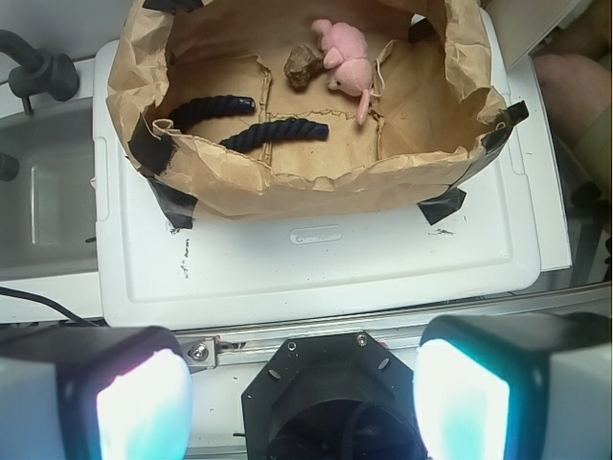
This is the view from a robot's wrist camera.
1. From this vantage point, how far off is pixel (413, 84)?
305 millimetres.
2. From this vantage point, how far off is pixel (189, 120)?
302 millimetres.
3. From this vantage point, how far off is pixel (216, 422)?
284 millimetres.
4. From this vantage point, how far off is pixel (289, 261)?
293 millimetres.
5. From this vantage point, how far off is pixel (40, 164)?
315 millimetres.
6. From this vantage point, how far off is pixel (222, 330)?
290 millimetres.
